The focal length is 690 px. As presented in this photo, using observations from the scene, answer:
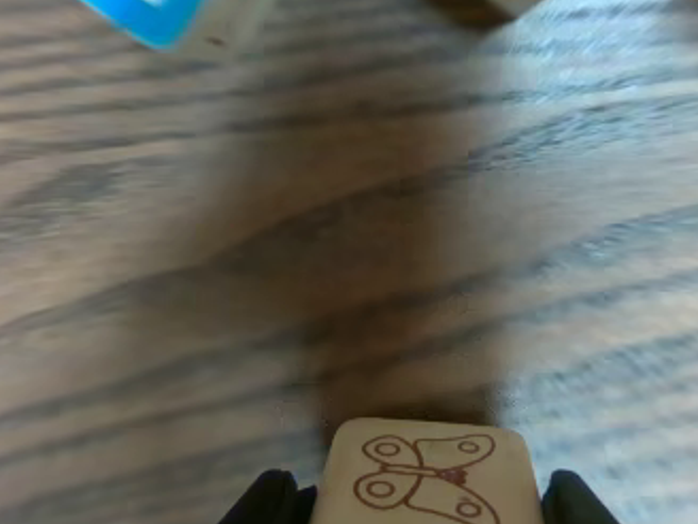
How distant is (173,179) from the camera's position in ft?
0.377

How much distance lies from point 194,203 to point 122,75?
0.023m

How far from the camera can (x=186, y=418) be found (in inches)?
4.92

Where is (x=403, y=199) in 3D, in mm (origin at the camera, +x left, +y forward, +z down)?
(-9, 111, -10)

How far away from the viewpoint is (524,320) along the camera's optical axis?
11.4 cm

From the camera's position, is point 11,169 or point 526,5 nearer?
point 526,5

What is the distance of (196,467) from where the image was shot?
0.127 meters

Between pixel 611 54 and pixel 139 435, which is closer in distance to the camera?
pixel 611 54

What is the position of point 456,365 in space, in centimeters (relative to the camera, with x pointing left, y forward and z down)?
(-1.8, 11.7, 1.8)

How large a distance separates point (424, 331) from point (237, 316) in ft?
0.104

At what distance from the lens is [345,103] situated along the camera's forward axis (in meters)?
0.109

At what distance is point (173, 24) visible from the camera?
7.9cm

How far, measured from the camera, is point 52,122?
115 millimetres

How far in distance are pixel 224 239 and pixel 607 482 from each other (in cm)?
7.9

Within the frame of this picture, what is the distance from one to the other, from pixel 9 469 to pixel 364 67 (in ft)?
0.319

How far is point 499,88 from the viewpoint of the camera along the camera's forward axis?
0.106m

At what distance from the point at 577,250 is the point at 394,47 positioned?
0.142 feet

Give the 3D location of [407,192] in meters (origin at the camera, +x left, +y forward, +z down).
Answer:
(-0.010, 0.111, -0.011)

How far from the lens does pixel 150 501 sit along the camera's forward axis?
0.425 feet
